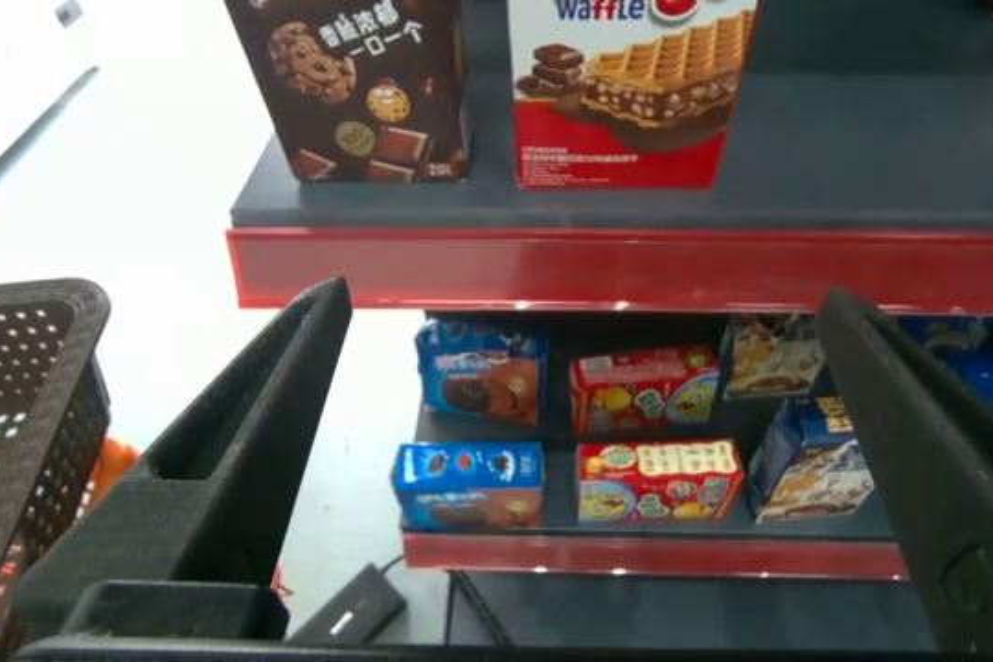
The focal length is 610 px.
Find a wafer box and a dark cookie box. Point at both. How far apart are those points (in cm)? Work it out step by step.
Wafer box: at (627, 65), depth ≈ 23.6 cm
Dark cookie box: at (357, 61), depth ≈ 24.5 cm
Difference in the image plane ≈ 10.9 cm
Depth difference = 24.5 − 23.6 = 0.9 cm
Straight-line distance = √(difference in the image plane² + depth difference²) = √(10.9² + 0.9²) = 10.9 cm
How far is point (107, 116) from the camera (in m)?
1.739
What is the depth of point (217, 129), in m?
1.712
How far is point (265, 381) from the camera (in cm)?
9.7
